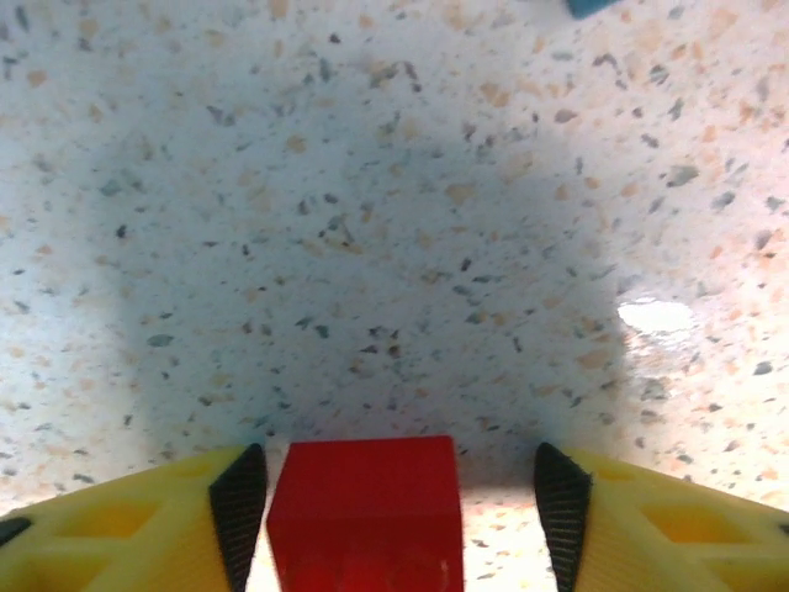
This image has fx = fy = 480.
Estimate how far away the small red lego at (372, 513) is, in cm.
7.8
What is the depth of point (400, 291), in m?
0.08
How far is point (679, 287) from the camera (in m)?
0.08
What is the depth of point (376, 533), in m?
0.07
